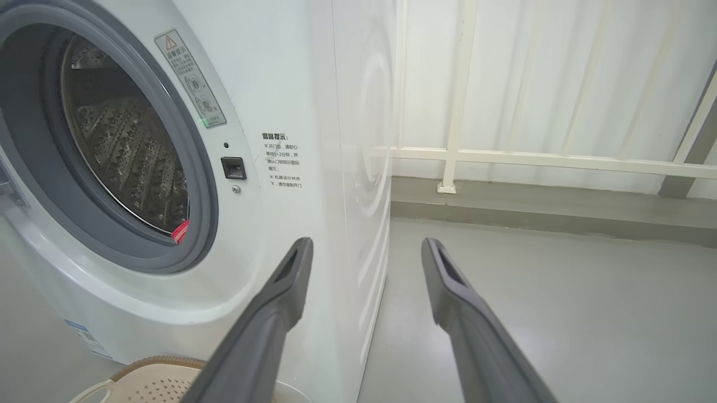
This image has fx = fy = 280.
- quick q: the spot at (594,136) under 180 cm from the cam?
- yes
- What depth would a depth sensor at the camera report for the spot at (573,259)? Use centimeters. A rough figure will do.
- 90 cm
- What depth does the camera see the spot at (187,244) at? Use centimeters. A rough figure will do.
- 34 cm
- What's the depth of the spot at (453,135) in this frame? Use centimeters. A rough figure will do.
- 109 cm
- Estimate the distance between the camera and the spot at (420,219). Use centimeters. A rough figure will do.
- 116 cm
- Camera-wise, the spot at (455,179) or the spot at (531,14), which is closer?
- the spot at (531,14)
